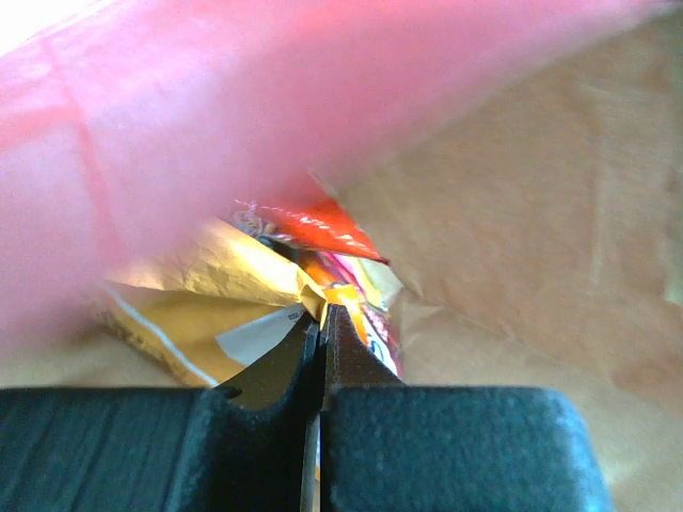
Question: Depth of the spot at (179, 449) from the viewer? In cm, please. Tell me briefly.
Answer: Approximately 3.0 cm.

Question: Who's closer to the camera, the spot at (292, 476) or the spot at (199, 461)? Tell me briefly.
Answer: That would be the spot at (199, 461).

Question: Of the spot at (211, 275) and the spot at (143, 490), which is a longer way from the camera? Tell me briefly.
Answer: The spot at (211, 275) is further.

Question: which is nearer, the spot at (488, 320) or the spot at (497, 250)
Tell me briefly.
Answer: The spot at (497, 250) is closer to the camera.

